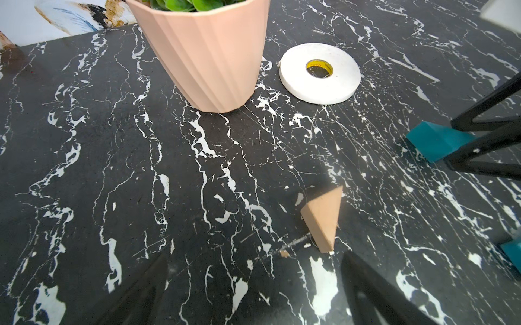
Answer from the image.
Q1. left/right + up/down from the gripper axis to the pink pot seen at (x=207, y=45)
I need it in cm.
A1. 4.1 cm to the left, 9.8 cm up.

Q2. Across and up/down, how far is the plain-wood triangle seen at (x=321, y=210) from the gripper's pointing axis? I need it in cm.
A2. 5.8 cm to the right, 2.3 cm down.

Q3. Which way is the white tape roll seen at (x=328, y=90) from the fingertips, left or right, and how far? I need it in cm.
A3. 10.2 cm to the right.

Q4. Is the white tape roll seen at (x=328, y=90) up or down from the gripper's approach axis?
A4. Up.

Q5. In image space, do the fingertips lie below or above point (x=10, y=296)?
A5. Above.

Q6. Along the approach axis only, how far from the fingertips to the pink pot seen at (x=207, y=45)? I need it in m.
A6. Around 0.117 m.

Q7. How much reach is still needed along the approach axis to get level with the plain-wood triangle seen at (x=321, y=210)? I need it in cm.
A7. Around 6.1 cm.

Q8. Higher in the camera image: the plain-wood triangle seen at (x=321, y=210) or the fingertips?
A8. The plain-wood triangle seen at (x=321, y=210).

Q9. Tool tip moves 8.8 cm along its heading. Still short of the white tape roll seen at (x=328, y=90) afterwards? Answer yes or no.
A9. Yes.

